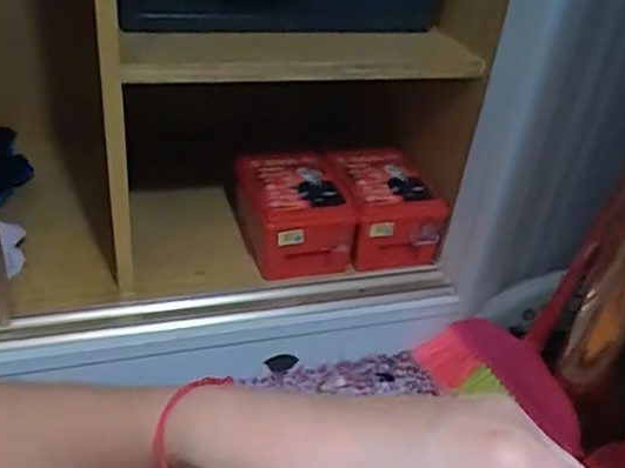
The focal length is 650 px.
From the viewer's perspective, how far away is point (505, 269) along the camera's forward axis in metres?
0.93

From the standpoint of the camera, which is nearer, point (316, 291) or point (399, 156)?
point (316, 291)

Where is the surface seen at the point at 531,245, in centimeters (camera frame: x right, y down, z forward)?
(30.4, 1.6, 91.1)

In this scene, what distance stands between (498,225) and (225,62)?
42.1cm

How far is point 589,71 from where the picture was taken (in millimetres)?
755

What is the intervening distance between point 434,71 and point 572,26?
0.17 m

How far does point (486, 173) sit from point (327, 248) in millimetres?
231

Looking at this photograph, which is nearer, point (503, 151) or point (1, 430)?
point (1, 430)

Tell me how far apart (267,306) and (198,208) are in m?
0.31

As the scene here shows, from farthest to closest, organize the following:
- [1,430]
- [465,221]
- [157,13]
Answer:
[465,221] → [157,13] → [1,430]

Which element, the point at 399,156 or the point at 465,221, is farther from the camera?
the point at 399,156

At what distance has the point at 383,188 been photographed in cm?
92.9

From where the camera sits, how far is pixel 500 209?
86.7cm

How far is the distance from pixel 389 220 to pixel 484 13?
0.30 metres

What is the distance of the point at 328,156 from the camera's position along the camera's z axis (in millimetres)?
965

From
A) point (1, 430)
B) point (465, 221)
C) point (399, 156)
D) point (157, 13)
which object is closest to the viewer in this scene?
point (1, 430)

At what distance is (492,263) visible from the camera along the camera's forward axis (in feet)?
3.01

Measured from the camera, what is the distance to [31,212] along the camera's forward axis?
92.8 centimetres

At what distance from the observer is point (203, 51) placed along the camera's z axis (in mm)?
716

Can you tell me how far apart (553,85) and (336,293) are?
38.3cm

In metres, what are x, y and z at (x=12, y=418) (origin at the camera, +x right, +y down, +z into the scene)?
(-0.132, 0.081, 0.288)

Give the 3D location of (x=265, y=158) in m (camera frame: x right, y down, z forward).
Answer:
(-0.069, -0.111, 0.953)

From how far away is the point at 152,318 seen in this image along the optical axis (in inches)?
32.44
